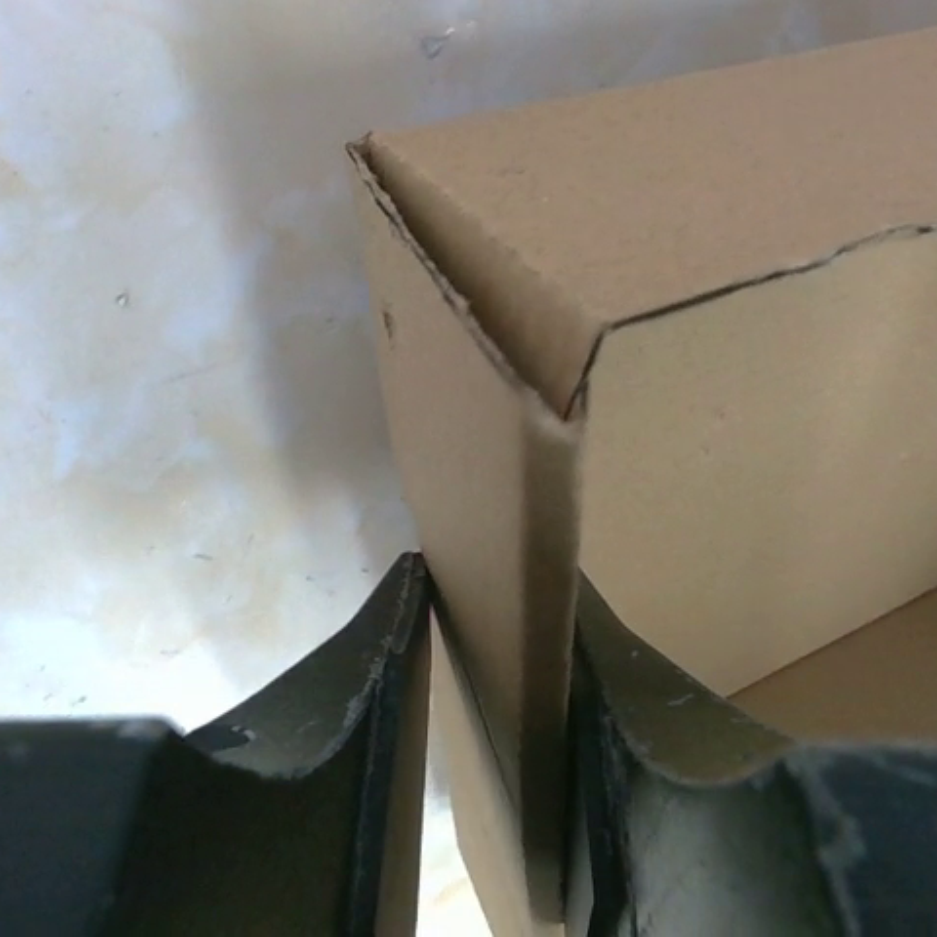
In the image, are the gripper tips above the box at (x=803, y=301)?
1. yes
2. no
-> 2
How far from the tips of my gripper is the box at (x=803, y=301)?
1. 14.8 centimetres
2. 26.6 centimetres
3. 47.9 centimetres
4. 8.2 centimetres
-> 4
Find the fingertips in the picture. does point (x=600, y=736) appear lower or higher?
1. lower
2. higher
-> 1
